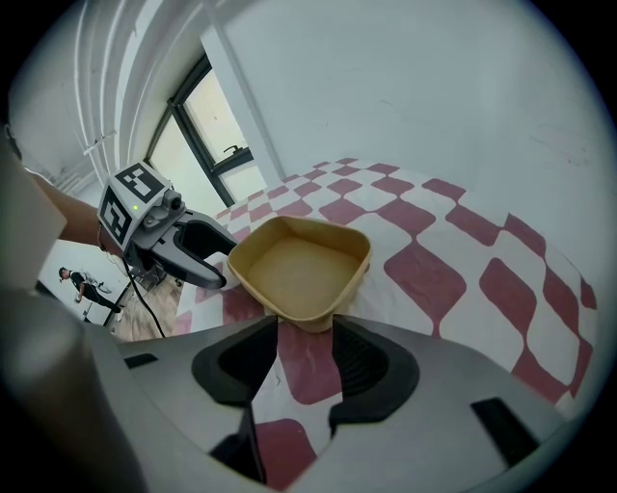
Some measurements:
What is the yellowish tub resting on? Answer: It is resting on a table surface with a red and white checked pattern.
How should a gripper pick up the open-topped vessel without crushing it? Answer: Pinch one side wall gently, with one finger inside the rim and the other outside, then lift slowly.
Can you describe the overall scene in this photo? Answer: A wide-angle view from a gripper shows an empty yellowish tub on a table with a wavy red and white checked cover. A second gripper with black-and-white square markers reaches in from the left, with an arm behind it. The walls are white, and a person in dark clothes is visible in the background on the left.
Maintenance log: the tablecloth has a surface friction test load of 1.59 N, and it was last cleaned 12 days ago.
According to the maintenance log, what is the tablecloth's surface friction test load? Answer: The tablecloth's surface friction test load is 1.59 N.
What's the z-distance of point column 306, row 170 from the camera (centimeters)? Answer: 53.7
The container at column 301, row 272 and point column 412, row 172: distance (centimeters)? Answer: 36.4
